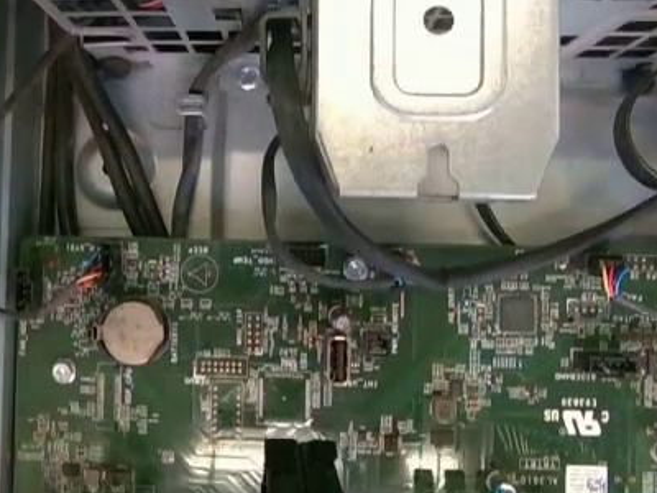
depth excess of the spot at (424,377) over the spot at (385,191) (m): 0.083
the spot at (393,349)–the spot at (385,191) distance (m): 0.094
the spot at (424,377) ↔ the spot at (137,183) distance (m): 0.115
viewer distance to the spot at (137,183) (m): 0.218
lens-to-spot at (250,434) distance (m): 0.211
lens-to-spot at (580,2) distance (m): 0.170
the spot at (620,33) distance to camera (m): 0.196
